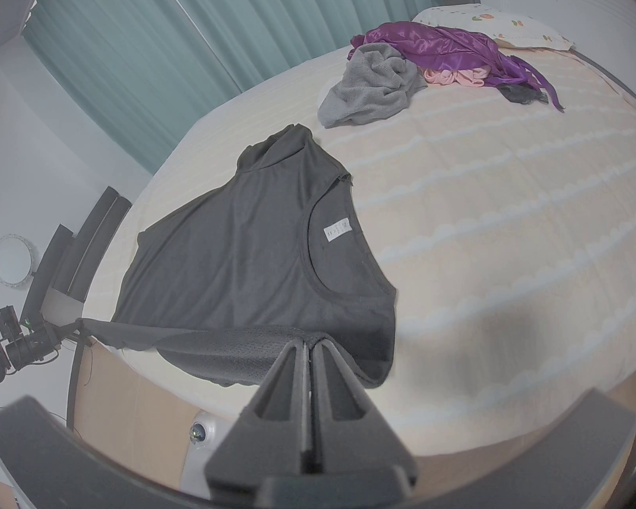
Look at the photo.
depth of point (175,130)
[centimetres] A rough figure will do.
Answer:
150 cm.
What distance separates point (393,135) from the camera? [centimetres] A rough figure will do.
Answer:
29 cm.
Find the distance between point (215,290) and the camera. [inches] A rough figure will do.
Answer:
11 in.
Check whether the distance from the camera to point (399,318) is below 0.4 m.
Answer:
Yes.
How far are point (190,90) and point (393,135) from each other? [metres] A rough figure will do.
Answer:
1.85 m.
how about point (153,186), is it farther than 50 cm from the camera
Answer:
Yes.
